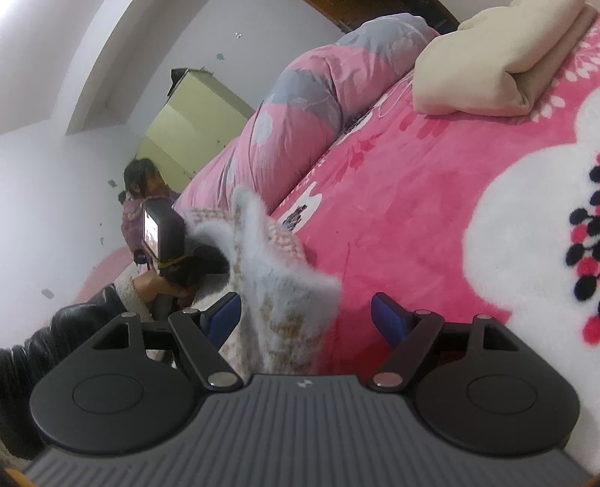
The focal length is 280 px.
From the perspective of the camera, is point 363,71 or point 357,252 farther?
point 363,71

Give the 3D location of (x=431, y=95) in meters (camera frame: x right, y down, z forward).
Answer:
(0.146, -0.167, 0.268)

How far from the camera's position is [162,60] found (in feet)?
7.242

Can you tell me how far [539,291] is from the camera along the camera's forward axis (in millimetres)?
79

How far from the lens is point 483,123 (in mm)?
189

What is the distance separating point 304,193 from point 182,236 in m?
0.379

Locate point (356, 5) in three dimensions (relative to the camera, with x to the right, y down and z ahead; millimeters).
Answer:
(437, -2006, 1731)

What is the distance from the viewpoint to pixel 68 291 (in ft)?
4.352

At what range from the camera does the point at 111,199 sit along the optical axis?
2043 mm

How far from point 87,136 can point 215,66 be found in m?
1.565

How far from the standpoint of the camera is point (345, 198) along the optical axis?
0.373m

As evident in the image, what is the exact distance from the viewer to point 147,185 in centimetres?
121.6

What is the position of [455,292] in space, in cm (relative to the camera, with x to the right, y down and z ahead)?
(7.3, 2.6, 12.1)

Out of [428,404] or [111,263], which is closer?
[428,404]

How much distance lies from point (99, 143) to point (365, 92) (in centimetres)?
288.2

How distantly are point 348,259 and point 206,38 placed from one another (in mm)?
2924

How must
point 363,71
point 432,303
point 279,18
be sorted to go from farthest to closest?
point 279,18 → point 363,71 → point 432,303

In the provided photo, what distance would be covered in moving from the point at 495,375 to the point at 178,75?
118.58 inches

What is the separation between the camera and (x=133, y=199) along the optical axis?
3.985ft

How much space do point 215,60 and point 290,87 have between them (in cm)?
217.6

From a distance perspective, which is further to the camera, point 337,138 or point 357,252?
point 337,138

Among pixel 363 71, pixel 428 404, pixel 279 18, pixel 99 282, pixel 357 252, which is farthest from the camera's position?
pixel 279 18

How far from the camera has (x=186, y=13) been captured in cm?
192.7
